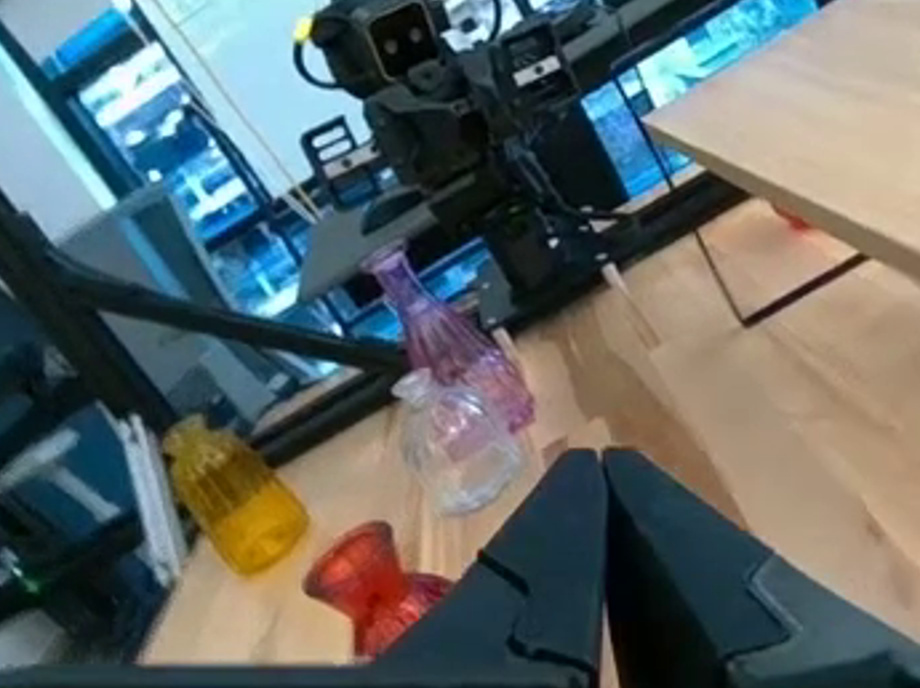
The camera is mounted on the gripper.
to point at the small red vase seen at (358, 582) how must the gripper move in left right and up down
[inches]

Approximately 2.7 inches left and 5.3 inches down.

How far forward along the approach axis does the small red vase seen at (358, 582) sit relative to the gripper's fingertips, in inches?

I'd say 6.4 inches.

